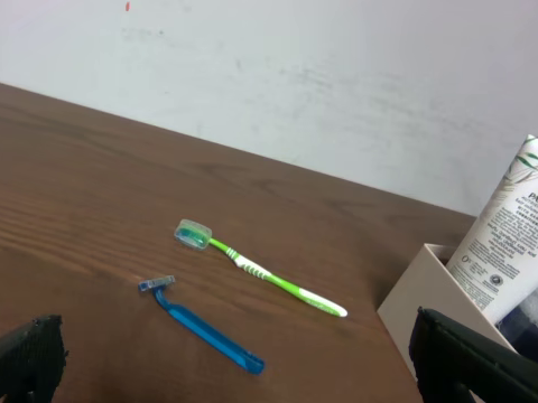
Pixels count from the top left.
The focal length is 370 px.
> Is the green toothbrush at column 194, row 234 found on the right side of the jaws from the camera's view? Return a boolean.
false
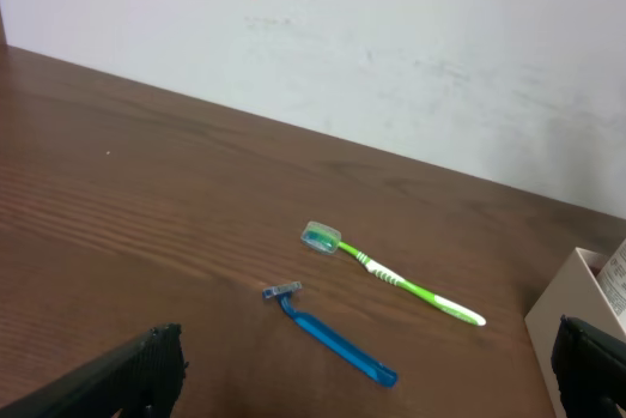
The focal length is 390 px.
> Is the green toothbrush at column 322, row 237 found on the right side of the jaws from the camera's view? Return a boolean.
false
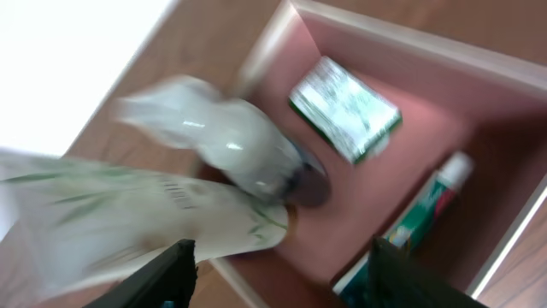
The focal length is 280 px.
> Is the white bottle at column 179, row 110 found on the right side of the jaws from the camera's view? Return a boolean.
false
